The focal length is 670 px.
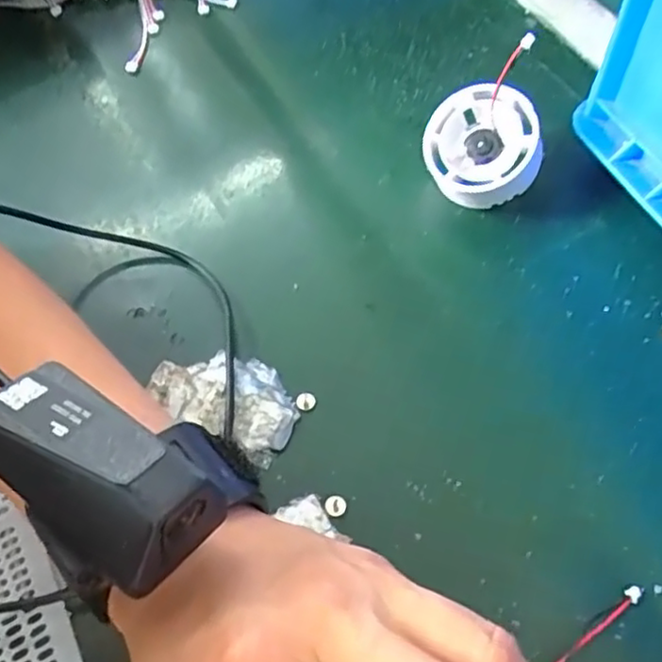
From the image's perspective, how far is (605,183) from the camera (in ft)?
1.102

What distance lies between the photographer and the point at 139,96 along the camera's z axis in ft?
1.346

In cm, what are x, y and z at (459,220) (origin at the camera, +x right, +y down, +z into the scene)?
(6.5, -5.6, 34.1)

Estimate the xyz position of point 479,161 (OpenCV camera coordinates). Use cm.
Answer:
(7.4, -8.4, 33.4)

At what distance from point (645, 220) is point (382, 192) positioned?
130 mm

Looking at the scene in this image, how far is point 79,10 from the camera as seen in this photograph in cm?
44.5

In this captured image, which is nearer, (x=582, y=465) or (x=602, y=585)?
(x=602, y=585)

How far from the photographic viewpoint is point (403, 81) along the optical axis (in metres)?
0.401

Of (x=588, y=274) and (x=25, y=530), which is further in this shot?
(x=588, y=274)

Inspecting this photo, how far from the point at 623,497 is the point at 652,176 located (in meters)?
0.156

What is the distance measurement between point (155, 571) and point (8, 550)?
130 millimetres

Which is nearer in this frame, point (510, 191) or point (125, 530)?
point (125, 530)

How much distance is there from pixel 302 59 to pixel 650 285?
253mm

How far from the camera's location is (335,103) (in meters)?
0.406

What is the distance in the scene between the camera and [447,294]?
0.322m

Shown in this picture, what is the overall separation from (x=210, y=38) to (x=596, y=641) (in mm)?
400

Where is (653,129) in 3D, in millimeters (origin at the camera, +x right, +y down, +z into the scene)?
(152, -95, 318)

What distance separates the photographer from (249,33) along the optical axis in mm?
441

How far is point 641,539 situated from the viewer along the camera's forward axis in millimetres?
255

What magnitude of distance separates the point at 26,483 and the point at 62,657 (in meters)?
0.102

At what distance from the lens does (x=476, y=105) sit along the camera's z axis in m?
0.330

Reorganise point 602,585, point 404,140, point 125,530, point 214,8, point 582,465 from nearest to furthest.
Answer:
point 125,530, point 602,585, point 582,465, point 404,140, point 214,8

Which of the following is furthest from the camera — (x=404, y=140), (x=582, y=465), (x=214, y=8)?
(x=214, y=8)
